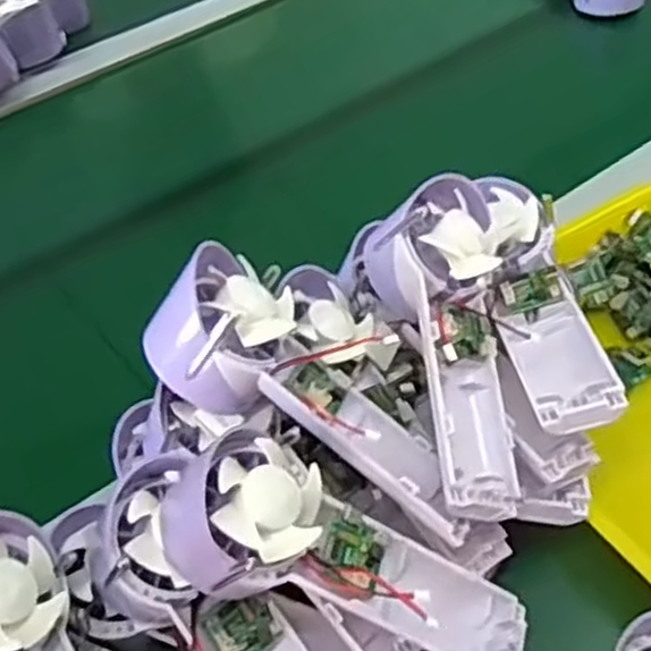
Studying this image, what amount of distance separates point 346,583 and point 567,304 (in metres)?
0.19

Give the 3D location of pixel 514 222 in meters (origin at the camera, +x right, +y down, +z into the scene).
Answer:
(0.105, -0.057, 0.494)

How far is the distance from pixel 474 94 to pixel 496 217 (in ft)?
1.53

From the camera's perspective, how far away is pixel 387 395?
0.46 m

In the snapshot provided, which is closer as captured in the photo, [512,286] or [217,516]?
[217,516]

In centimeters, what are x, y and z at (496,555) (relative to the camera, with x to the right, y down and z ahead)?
(8.3, 11.3, 42.7)

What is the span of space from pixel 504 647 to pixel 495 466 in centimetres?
8.1

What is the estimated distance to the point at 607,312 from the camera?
560mm

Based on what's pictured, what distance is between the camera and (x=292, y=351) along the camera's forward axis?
1.368ft

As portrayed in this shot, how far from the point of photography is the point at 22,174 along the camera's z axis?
843mm

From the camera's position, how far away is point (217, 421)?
393 mm

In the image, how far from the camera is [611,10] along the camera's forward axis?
32.54 inches

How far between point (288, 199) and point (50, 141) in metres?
0.27

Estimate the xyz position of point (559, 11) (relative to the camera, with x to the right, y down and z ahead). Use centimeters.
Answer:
(22.7, -30.5, 87.2)

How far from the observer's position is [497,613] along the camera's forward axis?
0.40 meters

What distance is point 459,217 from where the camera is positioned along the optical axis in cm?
45.3

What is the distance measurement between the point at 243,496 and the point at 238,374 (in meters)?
0.06

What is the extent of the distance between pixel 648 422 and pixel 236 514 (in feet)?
0.96

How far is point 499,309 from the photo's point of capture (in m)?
0.47
